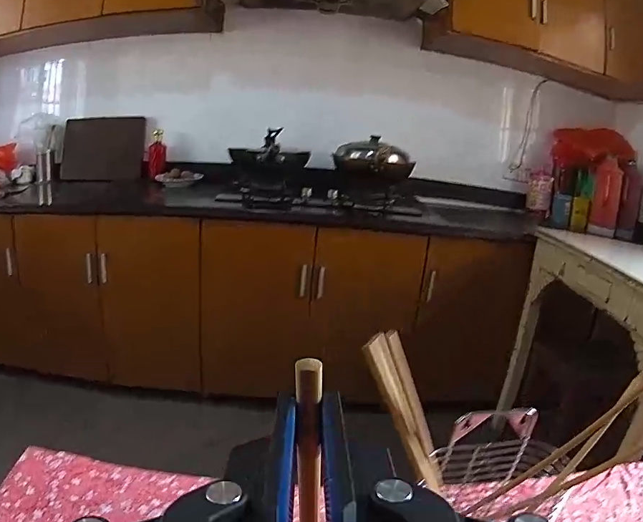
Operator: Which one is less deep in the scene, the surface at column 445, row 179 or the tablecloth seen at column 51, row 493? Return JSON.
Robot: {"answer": "tablecloth seen at column 51, row 493"}
